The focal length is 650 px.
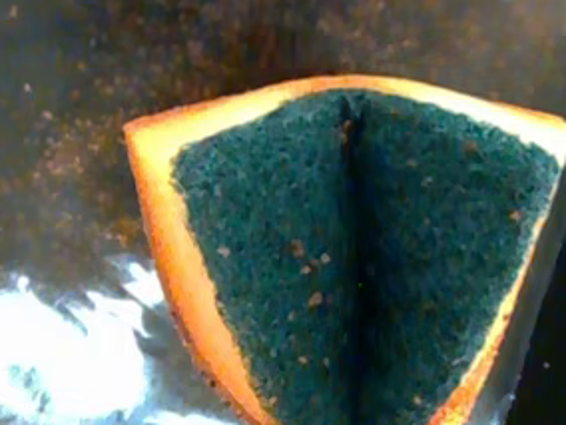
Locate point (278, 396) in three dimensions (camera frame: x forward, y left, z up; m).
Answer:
(0.075, 0.000, -0.021)

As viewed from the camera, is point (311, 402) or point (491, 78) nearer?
point (311, 402)

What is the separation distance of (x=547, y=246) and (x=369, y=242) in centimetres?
10.4

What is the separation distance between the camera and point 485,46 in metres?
0.153

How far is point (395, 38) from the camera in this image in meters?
0.150

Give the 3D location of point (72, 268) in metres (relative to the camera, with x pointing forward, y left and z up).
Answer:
(0.155, 0.048, -0.013)

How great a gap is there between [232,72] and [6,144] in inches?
2.02

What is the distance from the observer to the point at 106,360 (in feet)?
0.529

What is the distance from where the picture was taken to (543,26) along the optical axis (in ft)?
0.503

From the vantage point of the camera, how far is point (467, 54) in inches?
6.03

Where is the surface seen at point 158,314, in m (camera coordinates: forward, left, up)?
(0.160, 0.029, -0.024)

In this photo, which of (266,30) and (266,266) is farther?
(266,30)

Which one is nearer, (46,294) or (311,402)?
(311,402)

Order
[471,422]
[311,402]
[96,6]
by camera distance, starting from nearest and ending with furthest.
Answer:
[311,402]
[96,6]
[471,422]

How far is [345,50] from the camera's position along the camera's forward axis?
5.89 inches

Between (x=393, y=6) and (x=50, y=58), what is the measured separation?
77mm

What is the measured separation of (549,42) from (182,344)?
0.117 m

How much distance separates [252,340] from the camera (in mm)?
76

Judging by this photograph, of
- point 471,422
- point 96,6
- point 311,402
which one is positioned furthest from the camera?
point 471,422

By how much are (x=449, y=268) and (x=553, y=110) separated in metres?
0.102

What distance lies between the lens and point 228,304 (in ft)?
0.251

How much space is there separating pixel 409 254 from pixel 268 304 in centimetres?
1.8

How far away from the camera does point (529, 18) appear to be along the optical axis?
153mm
